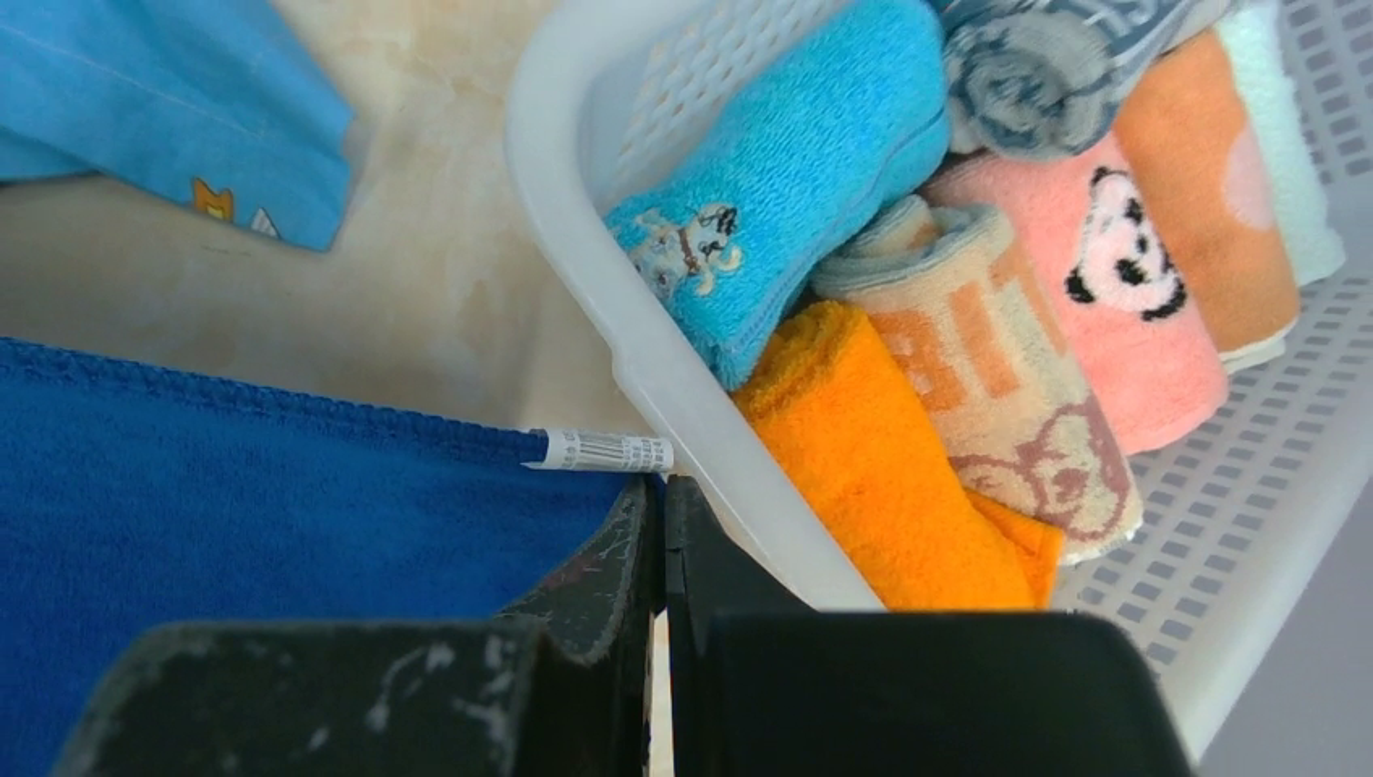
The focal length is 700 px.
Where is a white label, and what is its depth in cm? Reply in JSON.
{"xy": [598, 450], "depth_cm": 14.2}
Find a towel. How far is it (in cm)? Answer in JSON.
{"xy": [243, 520], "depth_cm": 15.6}
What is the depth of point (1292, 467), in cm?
25.0
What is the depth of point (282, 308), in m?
0.208
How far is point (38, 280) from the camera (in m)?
0.186
